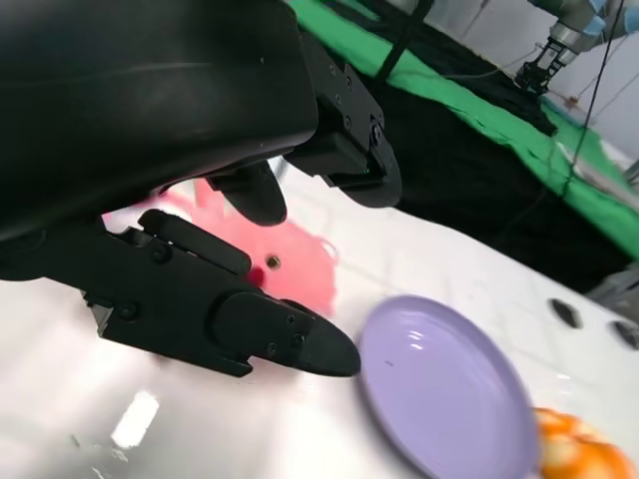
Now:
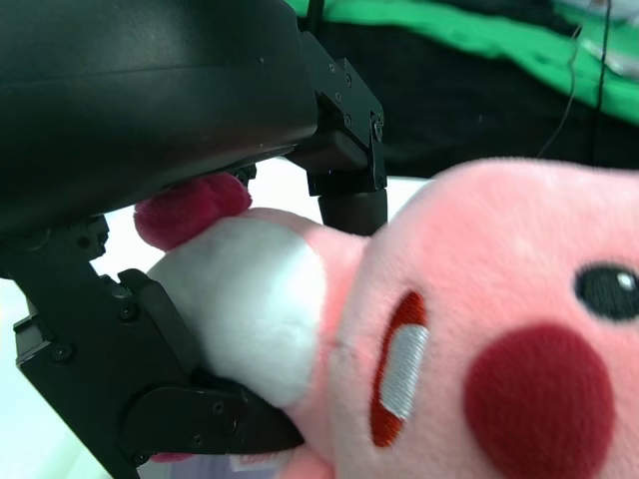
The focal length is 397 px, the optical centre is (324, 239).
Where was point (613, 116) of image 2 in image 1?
[569, 205]
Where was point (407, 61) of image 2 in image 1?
[439, 129]
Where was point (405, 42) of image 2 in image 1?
[441, 115]
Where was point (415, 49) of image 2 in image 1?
[447, 122]
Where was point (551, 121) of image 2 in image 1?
[529, 199]
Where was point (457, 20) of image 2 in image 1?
[478, 106]
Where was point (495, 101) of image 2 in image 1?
[494, 175]
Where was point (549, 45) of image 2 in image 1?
[537, 142]
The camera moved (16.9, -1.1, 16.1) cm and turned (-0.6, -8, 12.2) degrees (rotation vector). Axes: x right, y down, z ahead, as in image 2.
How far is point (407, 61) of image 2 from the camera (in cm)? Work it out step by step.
Match in image 1: (439, 129)
Lens distortion: small
Without the rotation = (439, 129) rotated by (0.6, 8, -12.2) degrees = (474, 90)
Parallax in x = 474 − 407 = 67 px
Pixels from centre = 474 − 324 = 150 px
Depth = (focal length × move right − pixels from centre × move ahead) ÷ parallax = (397 × 16.9 − 150 × 16.1) ÷ 67 = (6709.3 − 2415) ÷ 67 = 4294.3 ÷ 67 = 64.1 cm
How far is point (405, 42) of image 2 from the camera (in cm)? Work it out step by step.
Match in image 1: (441, 115)
Lens distortion: small
Without the rotation = (441, 115) rotated by (0.6, 8, -12.2) degrees = (473, 75)
Parallax in x = 473 − 405 = 68 px
Pixels from centre = 473 − 324 = 149 px
Depth = (focal length × move right − pixels from centre × move ahead) ÷ parallax = (397 × 16.9 − 149 × 16.1) ÷ 68 = (6709.3 − 2398.9) ÷ 68 = 4310.4 ÷ 68 = 63.4 cm
